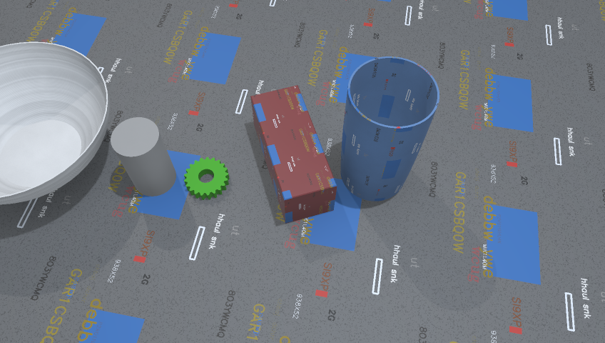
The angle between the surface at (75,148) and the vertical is 90°.
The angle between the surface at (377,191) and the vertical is 3°.
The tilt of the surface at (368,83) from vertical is 0°.
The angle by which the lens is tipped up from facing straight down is 30°.
